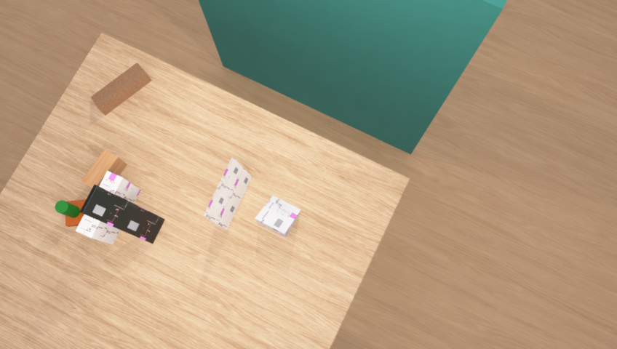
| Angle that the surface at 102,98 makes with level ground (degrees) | 37° |
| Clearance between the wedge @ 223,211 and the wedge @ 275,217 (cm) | 5.2 cm |
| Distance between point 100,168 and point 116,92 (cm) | 17.3 cm |
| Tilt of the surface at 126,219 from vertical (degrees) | 30° |
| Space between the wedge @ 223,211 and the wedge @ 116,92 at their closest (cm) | 28.5 cm |
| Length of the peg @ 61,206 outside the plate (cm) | 6.1 cm |
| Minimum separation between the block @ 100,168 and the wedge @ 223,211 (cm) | 22.5 cm |
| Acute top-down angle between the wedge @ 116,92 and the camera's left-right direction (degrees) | 40° |
